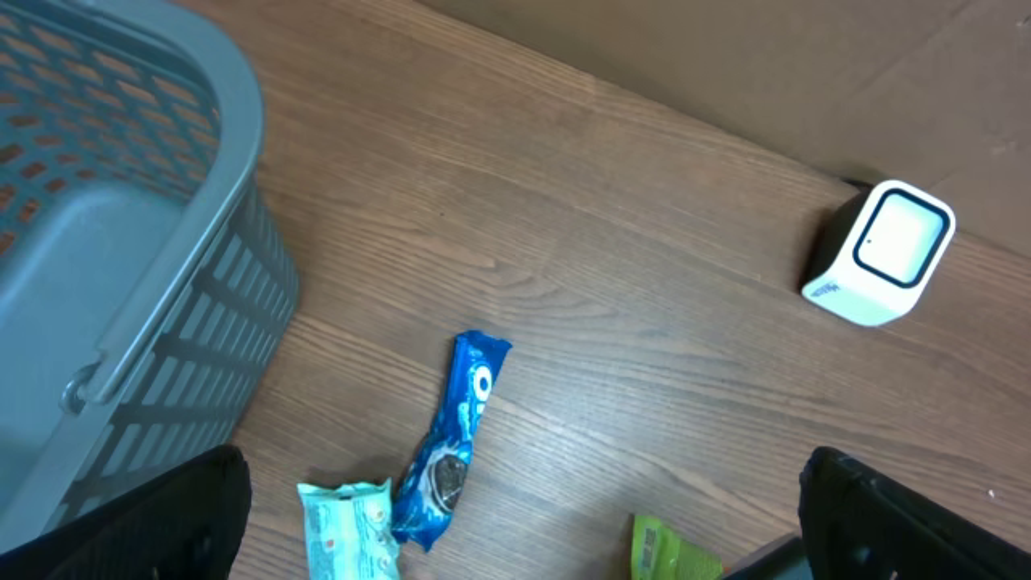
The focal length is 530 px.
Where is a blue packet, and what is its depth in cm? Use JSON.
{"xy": [430, 488], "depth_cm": 43.4}
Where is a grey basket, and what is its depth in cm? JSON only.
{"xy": [149, 274], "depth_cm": 22.0}
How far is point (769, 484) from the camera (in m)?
0.500
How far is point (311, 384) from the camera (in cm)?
47.5
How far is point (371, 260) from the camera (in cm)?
51.2
